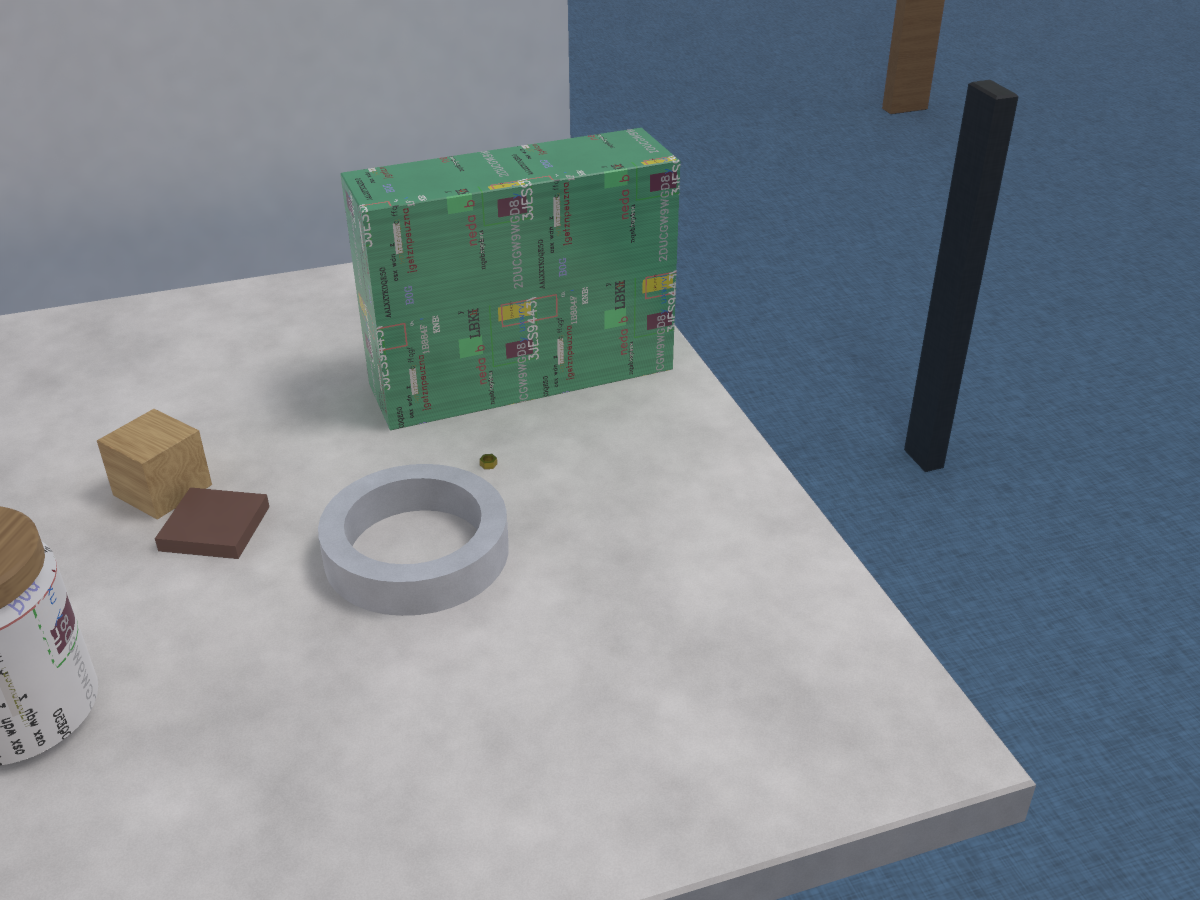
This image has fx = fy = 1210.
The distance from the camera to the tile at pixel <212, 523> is 69.2 cm.
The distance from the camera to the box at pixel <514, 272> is 75.3 cm.
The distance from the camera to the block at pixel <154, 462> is 69.3 cm.
